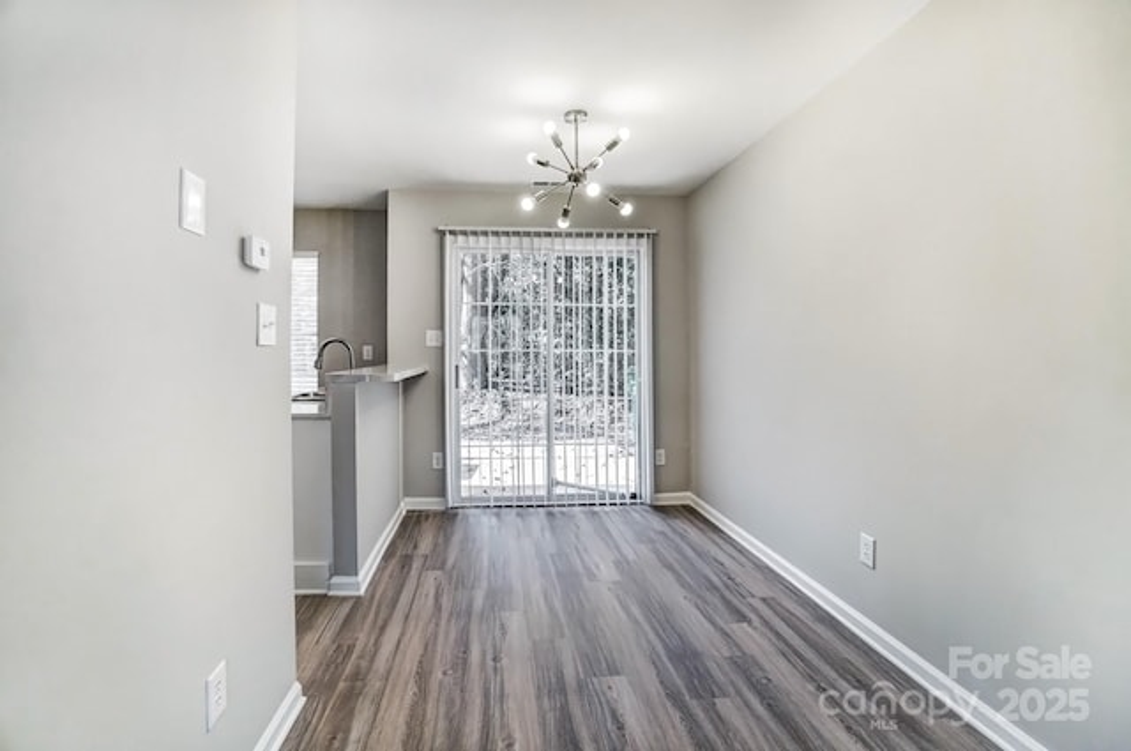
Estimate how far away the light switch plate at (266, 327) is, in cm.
158.6
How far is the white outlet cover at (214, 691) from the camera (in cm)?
130.2
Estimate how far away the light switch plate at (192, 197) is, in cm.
118.2
